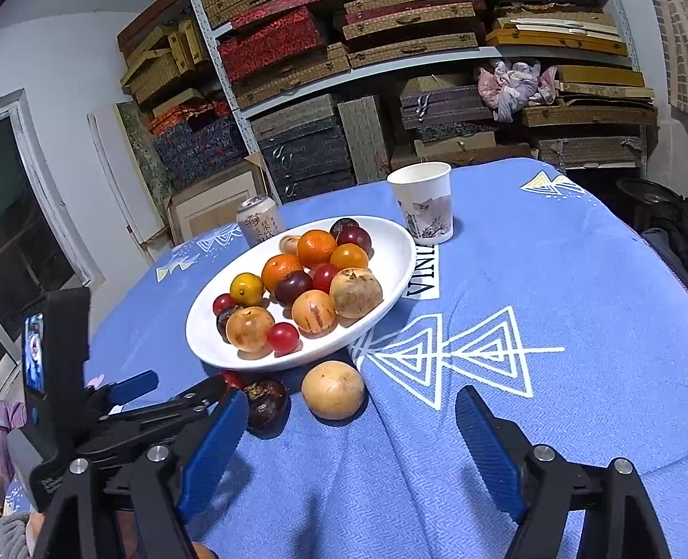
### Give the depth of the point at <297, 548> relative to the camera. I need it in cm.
12.3 cm

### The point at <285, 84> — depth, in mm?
1117 mm

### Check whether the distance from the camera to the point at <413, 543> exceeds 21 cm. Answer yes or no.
No

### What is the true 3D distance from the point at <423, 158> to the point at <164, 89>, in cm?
141.2 cm

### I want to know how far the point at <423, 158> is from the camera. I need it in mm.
1211 mm

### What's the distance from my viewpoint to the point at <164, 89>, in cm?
124.4 cm

